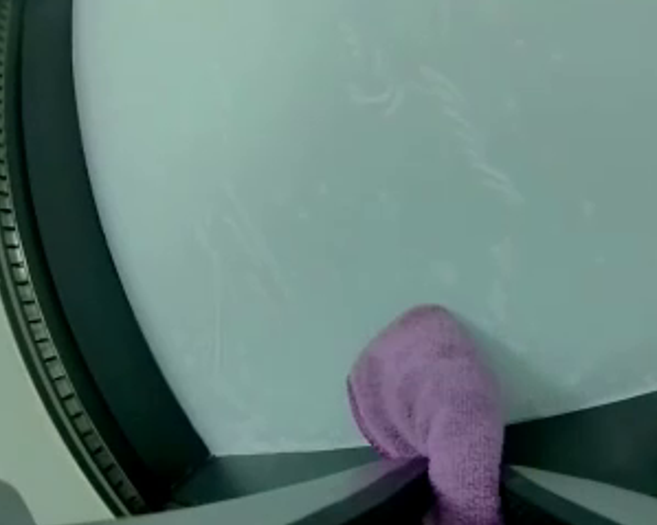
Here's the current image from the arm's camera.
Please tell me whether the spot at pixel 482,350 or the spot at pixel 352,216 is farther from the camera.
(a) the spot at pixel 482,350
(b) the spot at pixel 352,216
(b)

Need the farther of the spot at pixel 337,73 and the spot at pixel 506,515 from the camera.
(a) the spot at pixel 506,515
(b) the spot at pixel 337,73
(b)

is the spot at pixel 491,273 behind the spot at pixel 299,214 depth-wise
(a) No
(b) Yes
(a)

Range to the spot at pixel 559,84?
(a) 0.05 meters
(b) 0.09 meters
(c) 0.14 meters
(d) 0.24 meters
(b)

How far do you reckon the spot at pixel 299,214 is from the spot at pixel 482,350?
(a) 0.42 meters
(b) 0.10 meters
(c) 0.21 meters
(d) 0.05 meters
(b)

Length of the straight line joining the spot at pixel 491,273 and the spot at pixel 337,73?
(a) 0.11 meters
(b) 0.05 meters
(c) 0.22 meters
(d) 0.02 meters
(a)

